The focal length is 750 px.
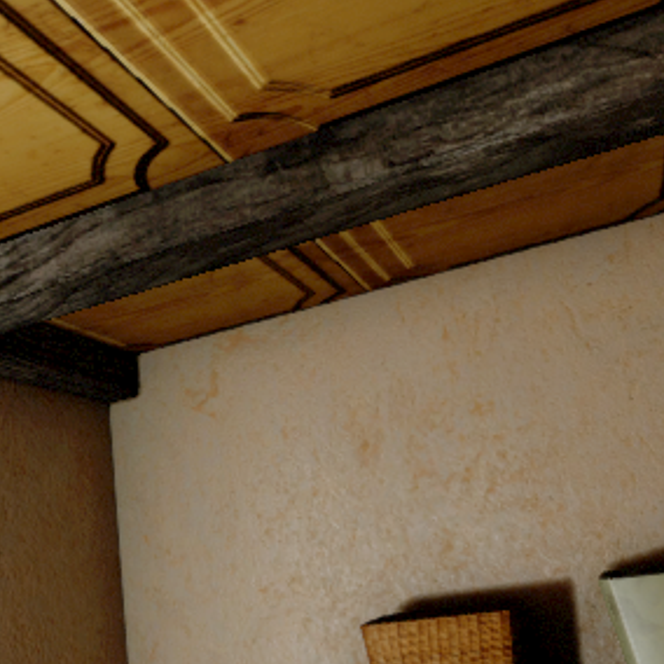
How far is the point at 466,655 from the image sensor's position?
1420mm

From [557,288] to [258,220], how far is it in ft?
2.88

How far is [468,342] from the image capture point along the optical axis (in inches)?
73.1

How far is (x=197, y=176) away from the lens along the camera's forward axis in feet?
4.22

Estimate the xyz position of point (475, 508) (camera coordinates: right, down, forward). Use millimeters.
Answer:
(336, 419, 1756)

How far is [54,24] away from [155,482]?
4.64 ft

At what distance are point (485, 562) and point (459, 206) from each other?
0.81 m

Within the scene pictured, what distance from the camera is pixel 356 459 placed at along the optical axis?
188 cm

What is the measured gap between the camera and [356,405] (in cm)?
192

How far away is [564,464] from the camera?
1.71 m

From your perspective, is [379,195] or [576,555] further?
[576,555]

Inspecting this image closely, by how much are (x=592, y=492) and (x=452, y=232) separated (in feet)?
2.16

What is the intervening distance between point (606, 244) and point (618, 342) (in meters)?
0.24

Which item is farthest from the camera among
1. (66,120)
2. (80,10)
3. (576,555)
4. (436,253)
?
(436,253)

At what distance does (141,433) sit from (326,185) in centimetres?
120

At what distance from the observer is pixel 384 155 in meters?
1.17

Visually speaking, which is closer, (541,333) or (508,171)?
(508,171)

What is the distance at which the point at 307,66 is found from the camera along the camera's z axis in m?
1.07

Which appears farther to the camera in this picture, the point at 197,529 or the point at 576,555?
the point at 197,529

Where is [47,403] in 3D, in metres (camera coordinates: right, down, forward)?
(-0.75, 0.19, 1.93)

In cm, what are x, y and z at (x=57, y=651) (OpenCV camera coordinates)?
(-66, 77, 174)

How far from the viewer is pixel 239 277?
175 cm

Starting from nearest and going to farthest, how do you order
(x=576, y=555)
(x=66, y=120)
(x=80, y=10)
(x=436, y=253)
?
1. (x=80, y=10)
2. (x=66, y=120)
3. (x=576, y=555)
4. (x=436, y=253)
